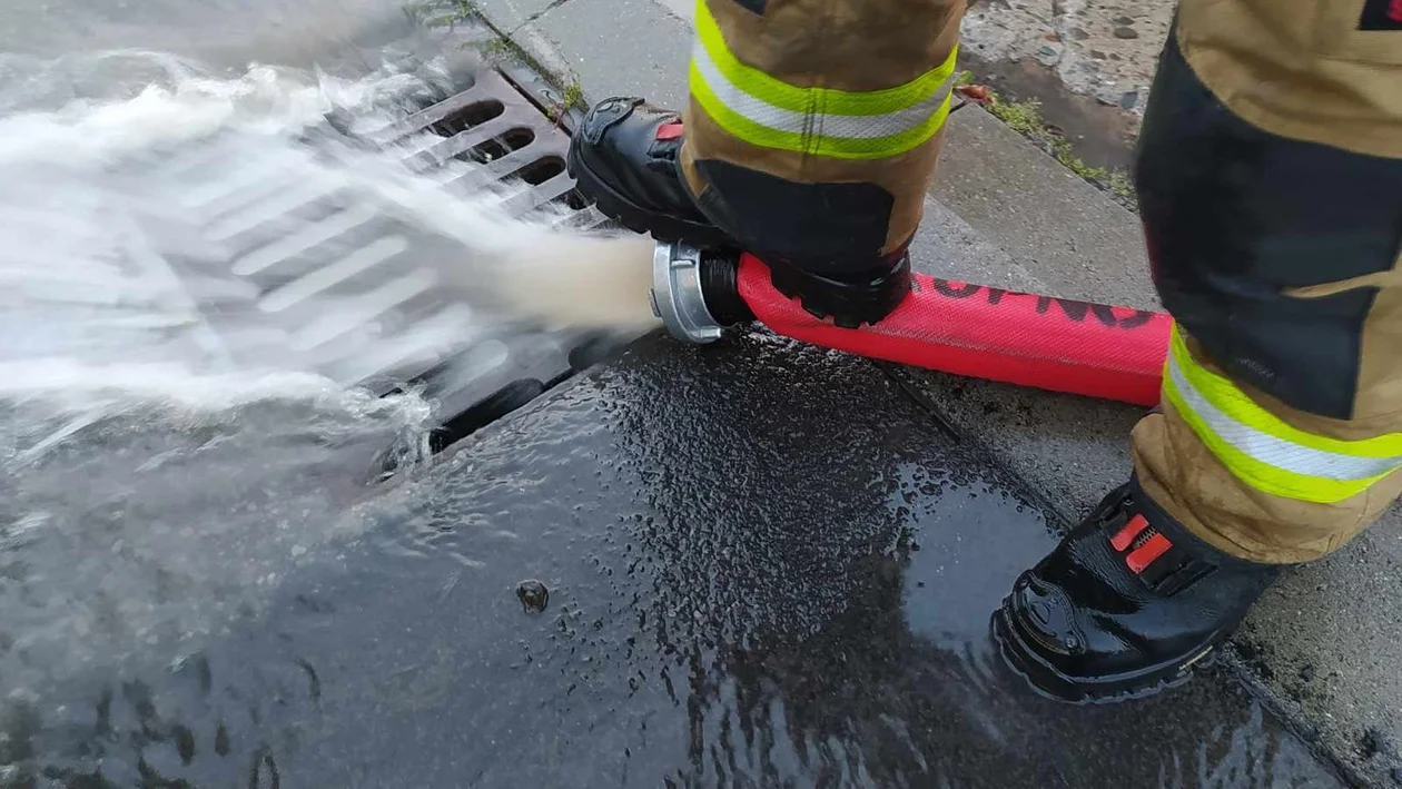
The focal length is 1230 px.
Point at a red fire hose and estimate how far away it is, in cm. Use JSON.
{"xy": [990, 335], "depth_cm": 98.9}
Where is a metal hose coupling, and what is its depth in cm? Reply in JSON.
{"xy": [695, 292], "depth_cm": 102.3}
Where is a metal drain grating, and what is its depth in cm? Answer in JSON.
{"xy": [371, 257], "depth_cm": 117.4}
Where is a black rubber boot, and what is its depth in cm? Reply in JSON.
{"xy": [672, 214], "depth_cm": 107.6}
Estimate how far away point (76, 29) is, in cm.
134.9
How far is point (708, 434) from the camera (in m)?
1.012
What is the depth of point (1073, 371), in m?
0.987
